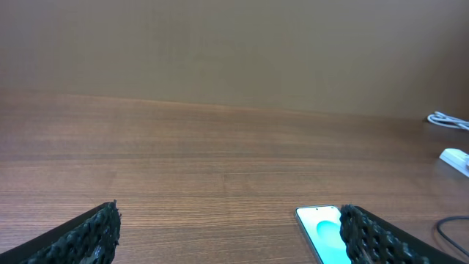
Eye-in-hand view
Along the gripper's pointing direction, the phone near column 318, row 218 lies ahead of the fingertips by 17 centimeters.
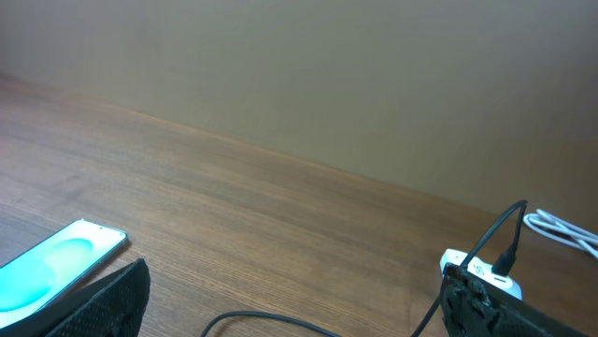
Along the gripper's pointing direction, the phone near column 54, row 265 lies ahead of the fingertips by 15 centimeters.
